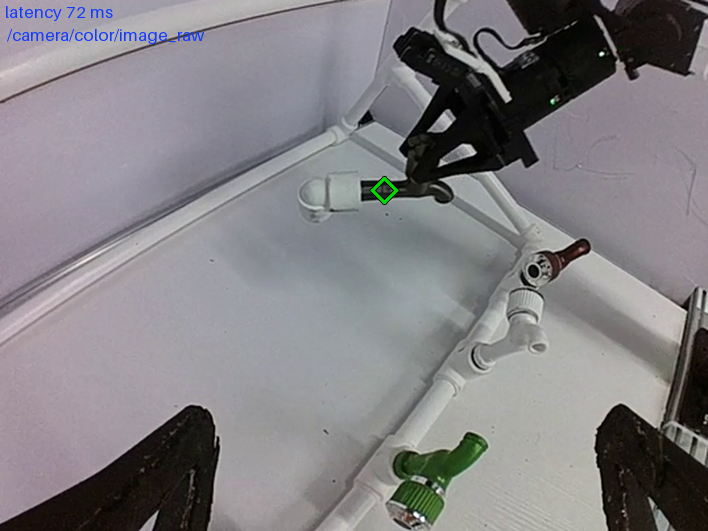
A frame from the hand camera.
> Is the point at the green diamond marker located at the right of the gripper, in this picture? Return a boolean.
False
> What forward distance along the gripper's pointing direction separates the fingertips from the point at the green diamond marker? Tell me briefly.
0.32 m along the approach axis.
